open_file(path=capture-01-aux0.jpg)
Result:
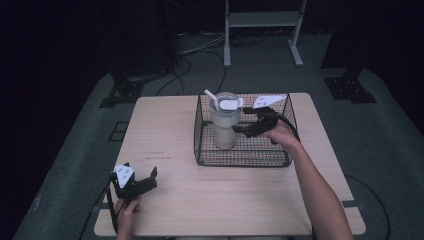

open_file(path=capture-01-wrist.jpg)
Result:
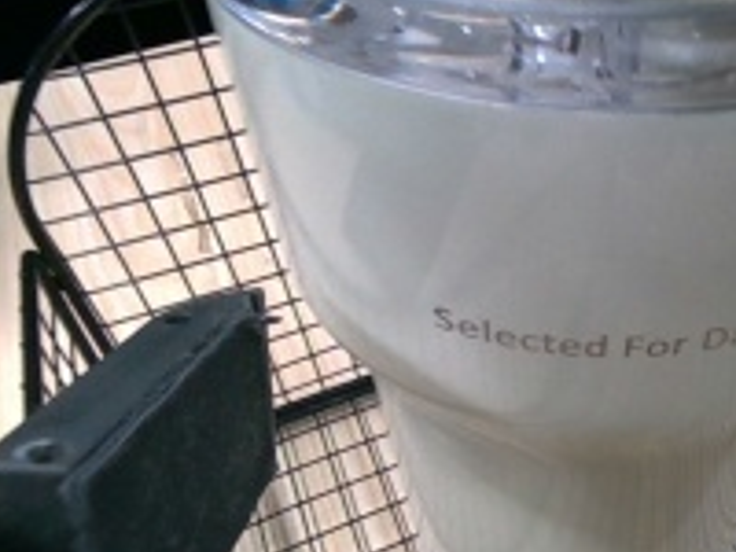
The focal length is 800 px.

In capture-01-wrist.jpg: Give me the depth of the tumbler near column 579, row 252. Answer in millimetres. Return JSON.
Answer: {"answer_mm": 76}
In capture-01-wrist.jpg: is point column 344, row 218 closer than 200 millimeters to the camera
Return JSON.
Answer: {"answer": true}
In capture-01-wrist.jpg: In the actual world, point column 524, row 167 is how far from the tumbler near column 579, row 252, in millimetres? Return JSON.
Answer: {"answer_mm": 11}
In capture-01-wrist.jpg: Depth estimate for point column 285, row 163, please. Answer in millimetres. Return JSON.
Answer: {"answer_mm": 95}
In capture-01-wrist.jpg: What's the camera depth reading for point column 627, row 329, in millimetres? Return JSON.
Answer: {"answer_mm": 81}
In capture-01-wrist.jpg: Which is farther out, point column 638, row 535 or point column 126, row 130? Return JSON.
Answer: {"answer": "point column 126, row 130"}
